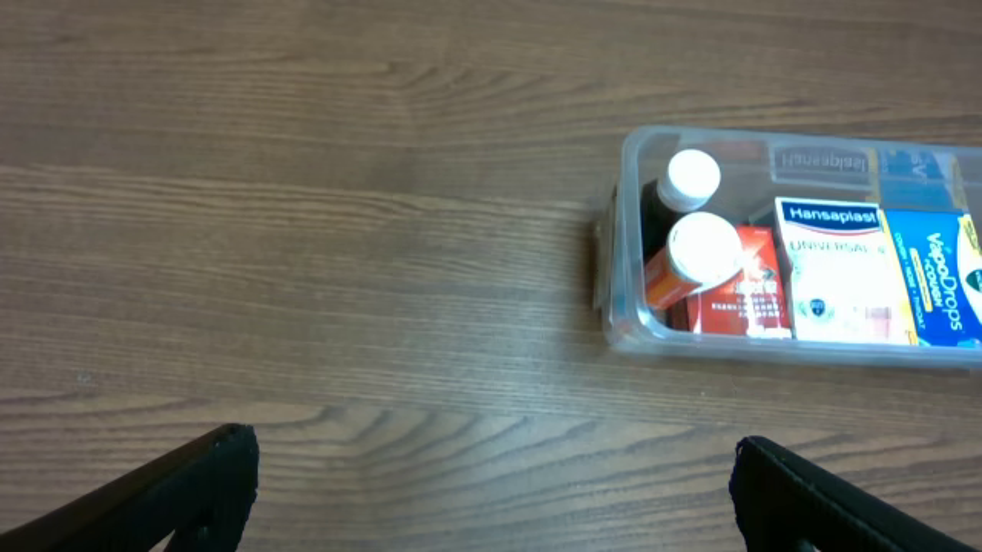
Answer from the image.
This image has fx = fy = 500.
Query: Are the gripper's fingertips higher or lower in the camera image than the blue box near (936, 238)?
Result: Lower.
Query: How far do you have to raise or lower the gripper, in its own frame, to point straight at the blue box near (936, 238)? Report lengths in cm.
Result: Down: 6.2 cm.
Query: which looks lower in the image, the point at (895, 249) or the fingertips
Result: The fingertips.
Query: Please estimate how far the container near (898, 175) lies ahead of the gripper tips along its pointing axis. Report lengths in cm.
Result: 25.5 cm.
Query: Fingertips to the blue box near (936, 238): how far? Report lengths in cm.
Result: 43.0 cm.
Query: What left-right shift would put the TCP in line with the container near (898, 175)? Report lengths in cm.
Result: Right: 27.0 cm.
